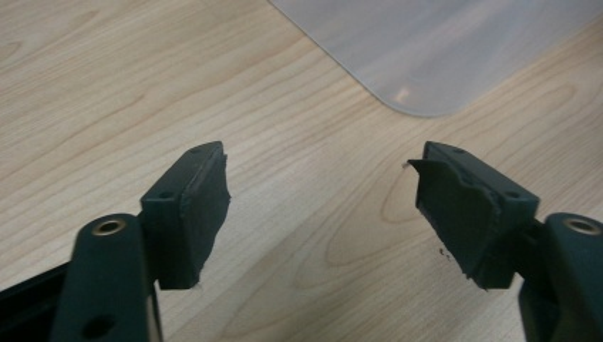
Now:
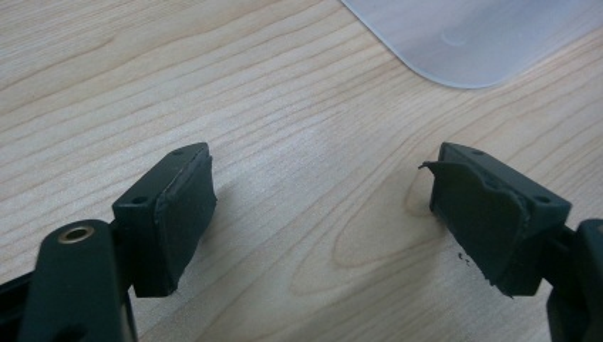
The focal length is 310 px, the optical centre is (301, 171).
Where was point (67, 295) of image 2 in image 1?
on the gripper
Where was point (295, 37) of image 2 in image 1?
[288, 84]
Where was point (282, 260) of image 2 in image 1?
[286, 263]
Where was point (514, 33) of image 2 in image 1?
[467, 67]
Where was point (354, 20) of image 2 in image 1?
[337, 66]
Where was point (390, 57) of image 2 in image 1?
[366, 95]
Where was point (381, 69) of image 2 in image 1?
[359, 105]
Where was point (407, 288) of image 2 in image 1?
[385, 280]
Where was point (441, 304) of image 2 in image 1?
[412, 290]
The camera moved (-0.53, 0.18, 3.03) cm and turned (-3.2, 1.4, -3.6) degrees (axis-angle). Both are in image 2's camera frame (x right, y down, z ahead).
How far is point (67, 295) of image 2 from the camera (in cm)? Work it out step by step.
In image 1: it moves with the camera, so can't triangulate
Depth ~ 5.0 cm
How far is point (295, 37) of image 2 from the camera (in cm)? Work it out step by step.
In image 1: (288, 84)
Lens distortion: small
With the camera's turn undone = (288, 84) rotated by (3.2, -1.4, 3.6) degrees = (286, 64)
Parallax in y = 64 - 37 = 27 px
Pixels from centre = 64 - 171 = -107 px
Depth = (focal length * move down - pixels from centre * move ahead) / parallax = (310 * 0.18 - (-107) * 3.03) / 27 = (55.8 - (-324.21)) / 27 = 380.01 / 27 = 14.1 cm
